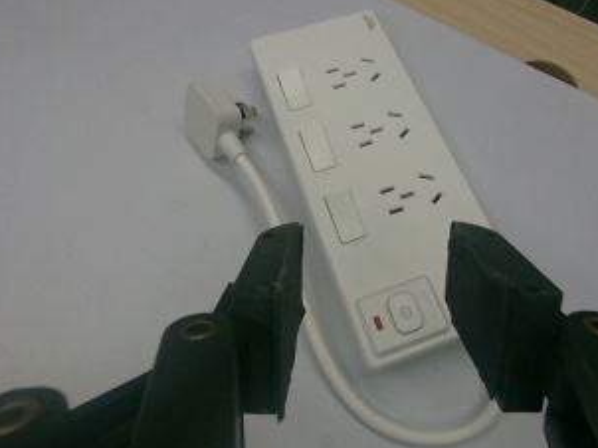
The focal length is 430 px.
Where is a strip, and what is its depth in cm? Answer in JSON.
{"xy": [369, 203], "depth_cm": 22.7}
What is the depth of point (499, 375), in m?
0.076
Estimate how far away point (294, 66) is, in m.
0.265
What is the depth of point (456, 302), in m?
0.095
